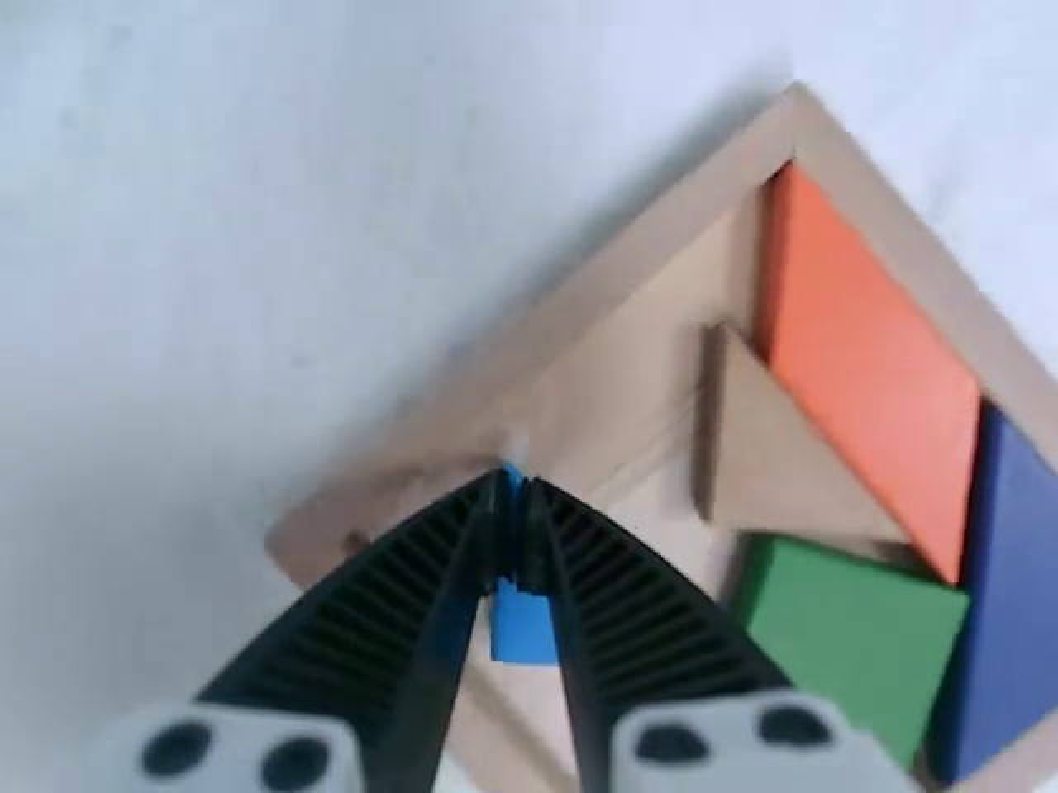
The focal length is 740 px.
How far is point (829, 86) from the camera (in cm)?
12.4
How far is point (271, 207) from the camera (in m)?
0.12
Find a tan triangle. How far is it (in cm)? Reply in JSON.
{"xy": [769, 456], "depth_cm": 12.3}
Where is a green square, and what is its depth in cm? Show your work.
Pixel: (852, 628)
Endpoints: (731, 606), (941, 678)
Size in the image = sqrt((941 - 731)**2 + (678 - 606)**2) = 222 px
Physical size ~ 3.6 cm
Depth = focal length * physical size / size in the image = 740 * 3.6 / 222 = 12.0 cm
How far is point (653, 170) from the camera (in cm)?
12.5
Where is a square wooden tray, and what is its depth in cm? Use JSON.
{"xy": [622, 273], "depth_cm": 12.3}
